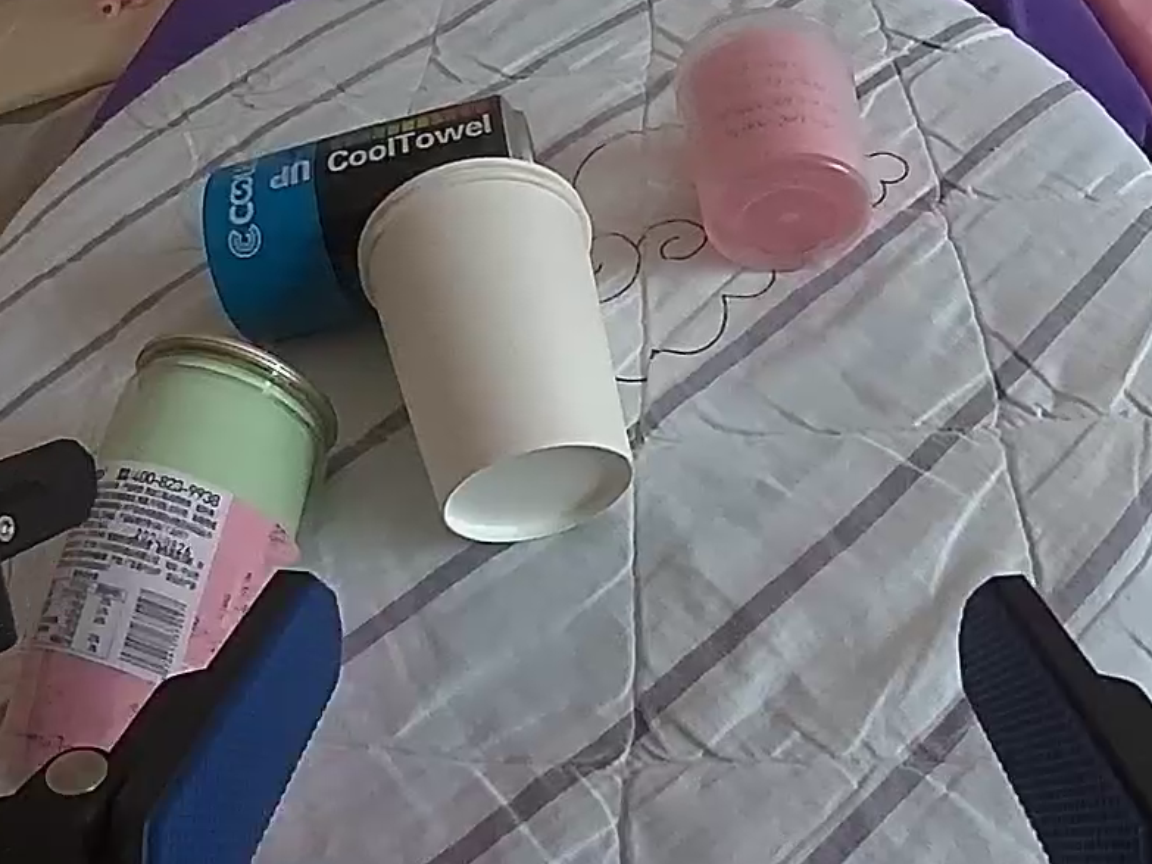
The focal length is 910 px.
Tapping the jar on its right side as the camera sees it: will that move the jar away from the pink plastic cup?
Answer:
yes
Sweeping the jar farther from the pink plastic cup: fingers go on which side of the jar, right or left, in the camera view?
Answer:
right
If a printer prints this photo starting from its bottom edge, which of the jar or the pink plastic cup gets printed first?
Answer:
the jar
